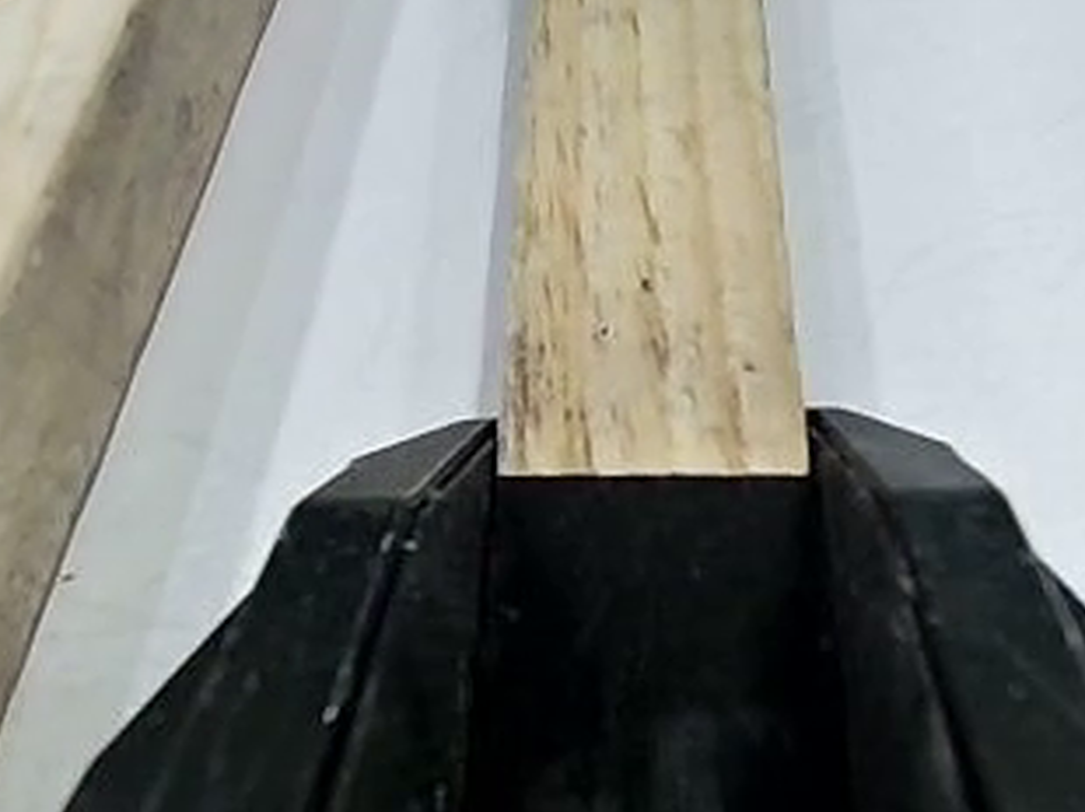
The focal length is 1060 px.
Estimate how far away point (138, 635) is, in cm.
10.2
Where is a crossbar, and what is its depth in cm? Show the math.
Pixel: (638, 152)
Edge pixels: (526, 115), (771, 115)
Size in pixels = 771 - 526 = 245 px
Physical size ≈ 2.7 cm
Depth = focal length × physical size / size in pixels = 1060 × 2.7 / 245 = 11.7 cm
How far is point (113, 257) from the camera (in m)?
0.11
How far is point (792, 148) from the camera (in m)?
0.13
